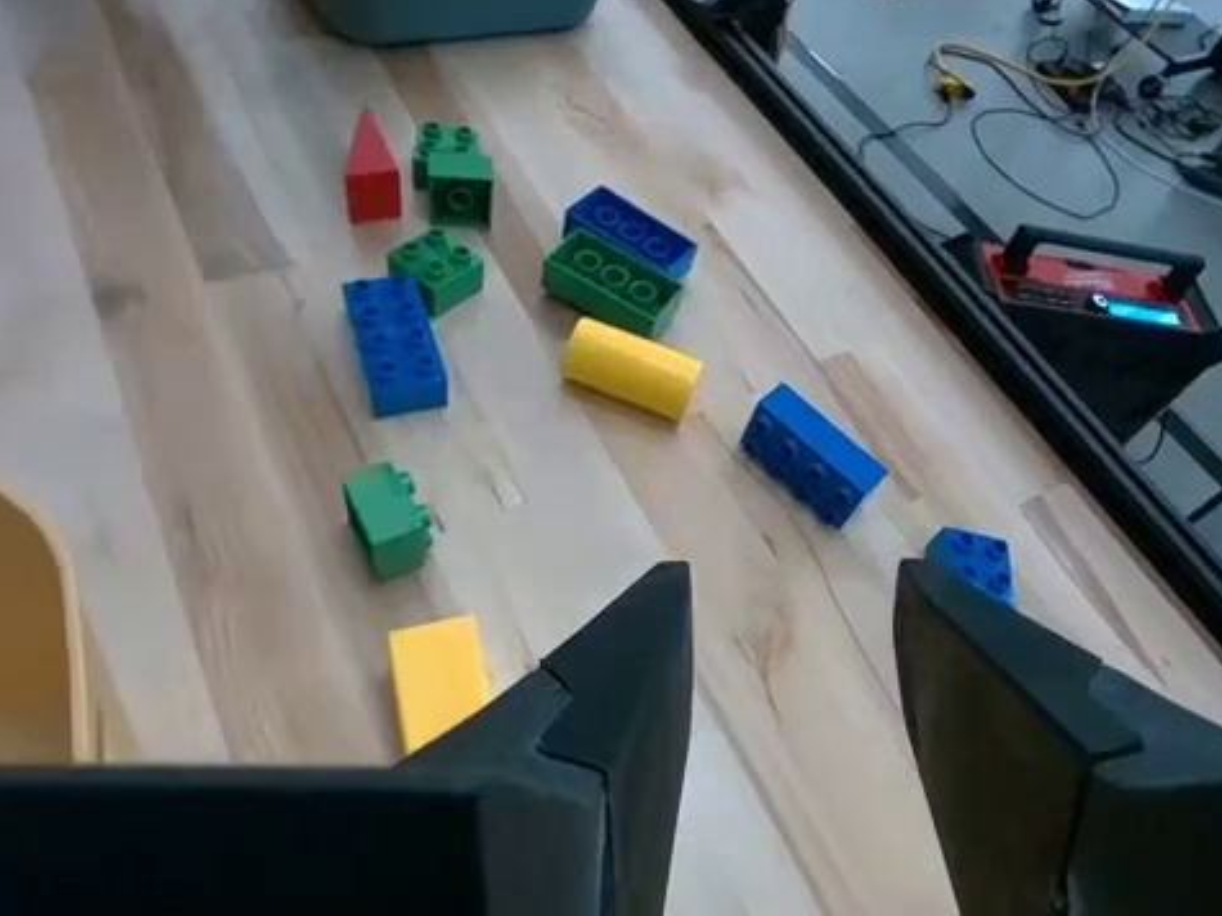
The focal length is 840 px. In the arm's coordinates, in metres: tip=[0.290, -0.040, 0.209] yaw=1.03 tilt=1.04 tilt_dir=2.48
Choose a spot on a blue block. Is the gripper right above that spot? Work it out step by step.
Blue block: at (796, 443)
Where the gripper would land: (598, 909)
Error right in the picture ~ 0.068 m
Error up in the picture ~ 0.184 m
Picture right, in the arm's axes = (cos(yaw), sin(yaw)) = (cos(1.03), sin(1.03)) = (0.515, 0.857)
Picture up, in the arm's axes = (-sin(yaw), cos(yaw)) = (-0.857, 0.515)
Move = error right * picture right + error up * picture up = 0.068 * (0.515, 0.857) + 0.184 * (-0.857, 0.515) = (-0.123, 0.153) m
Goal = tip + move = (0.290, -0.040) + (-0.123, 0.153) = (0.167, 0.113) m
Distance to move = sqrt((-0.123)**2 + 0.153**2) = 0.196 m
Lined up (within 0.02 m)? 0.196 >= 0.02, so no
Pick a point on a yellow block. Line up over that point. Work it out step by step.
Yellow block: at (621, 364)
Where the gripper would land: (598, 909)
Error right in the picture ~ -0.013 m (measured parallel to the ground, though from here the point appears right of the landing spot)
Error up in the picture ~ 0.216 m
Picture right, in the arm's axes = (cos(yaw), sin(yaw)) = (cos(1.03), sin(1.03)) = (0.515, 0.857)
Picture up, in the arm's axes = (-sin(yaw), cos(yaw)) = (-0.857, 0.515)
Move = error right * picture right + error up * picture up = -0.013 * (0.515, 0.857) + 0.216 * (-0.857, 0.515) = (-0.192, 0.100) m
Goal = tip + move = (0.290, -0.040) + (-0.192, 0.100) = (0.098, 0.060) m
Distance to move = sqrt((-0.192)**2 + 0.100**2) = 0.216 m
Lined up already (within 0.02 m)? 0.216 >= 0.02, so no
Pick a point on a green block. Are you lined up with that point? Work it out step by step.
Green block: at (598, 276)
Where the gripper would land: (598, 909)
Error right in the picture ~ -0.029 m
Error up in the picture ~ 0.278 m
Picture right, in the arm's axes = (cos(yaw), sin(yaw)) = (cos(1.03), sin(1.03)) = (0.515, 0.857)
Picture up, in the arm's axes = (-sin(yaw), cos(yaw)) = (-0.857, 0.515)
Move = error right * picture right + error up * picture up = -0.029 * (0.515, 0.857) + 0.278 * (-0.857, 0.515) = (-0.253, 0.118) m
Goal = tip + move = (0.290, -0.040) + (-0.253, 0.118) = (0.037, 0.078) m
Distance to move = sqrt((-0.253)**2 + 0.118**2) = 0.279 m
Lined up (within 0.02 m)? 0.279 >= 0.02, so no
